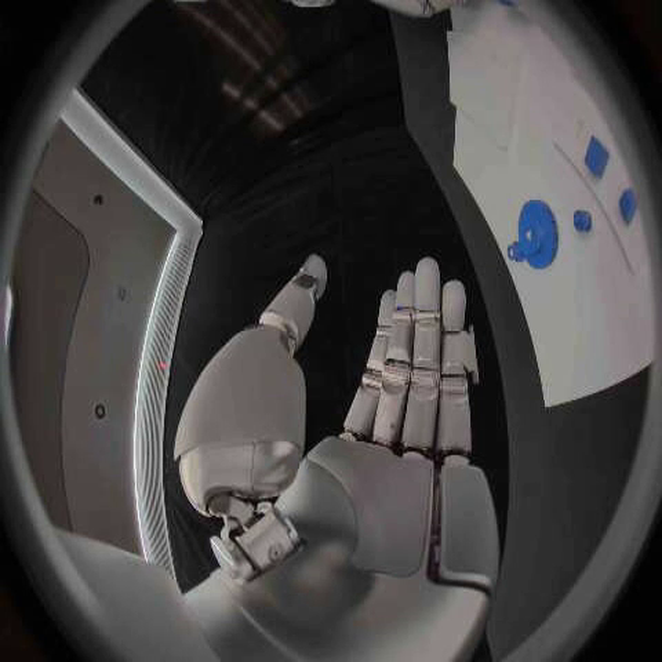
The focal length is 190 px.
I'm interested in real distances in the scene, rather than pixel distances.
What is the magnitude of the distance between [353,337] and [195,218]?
1.72 metres

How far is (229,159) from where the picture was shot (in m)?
1.03

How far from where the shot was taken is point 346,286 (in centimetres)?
75.7

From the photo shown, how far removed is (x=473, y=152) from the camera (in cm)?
19.7

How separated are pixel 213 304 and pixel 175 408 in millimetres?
690

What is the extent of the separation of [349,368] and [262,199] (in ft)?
3.60

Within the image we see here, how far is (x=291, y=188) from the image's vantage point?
103.7 cm

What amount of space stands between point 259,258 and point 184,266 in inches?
34.83

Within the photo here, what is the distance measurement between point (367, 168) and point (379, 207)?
0.26m

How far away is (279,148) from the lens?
1033 millimetres

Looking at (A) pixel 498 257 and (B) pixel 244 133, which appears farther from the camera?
(B) pixel 244 133

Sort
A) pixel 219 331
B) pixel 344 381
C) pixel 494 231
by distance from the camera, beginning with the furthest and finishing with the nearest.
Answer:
pixel 219 331 > pixel 344 381 > pixel 494 231

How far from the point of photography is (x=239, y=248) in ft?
3.56

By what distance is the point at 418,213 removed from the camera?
2.335ft

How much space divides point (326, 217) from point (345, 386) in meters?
0.66

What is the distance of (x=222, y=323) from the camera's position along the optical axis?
990mm

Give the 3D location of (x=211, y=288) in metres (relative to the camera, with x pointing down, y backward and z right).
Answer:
(-0.232, -1.108, -0.828)

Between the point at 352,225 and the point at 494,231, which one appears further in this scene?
the point at 352,225

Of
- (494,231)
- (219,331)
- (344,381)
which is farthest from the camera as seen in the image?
(219,331)

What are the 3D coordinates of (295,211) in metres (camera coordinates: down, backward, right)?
(-0.542, -0.969, -0.214)

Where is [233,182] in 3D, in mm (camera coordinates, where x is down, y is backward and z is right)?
(-954, -1204, -800)

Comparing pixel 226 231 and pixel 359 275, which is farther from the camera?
pixel 226 231

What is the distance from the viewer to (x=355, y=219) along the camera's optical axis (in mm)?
816
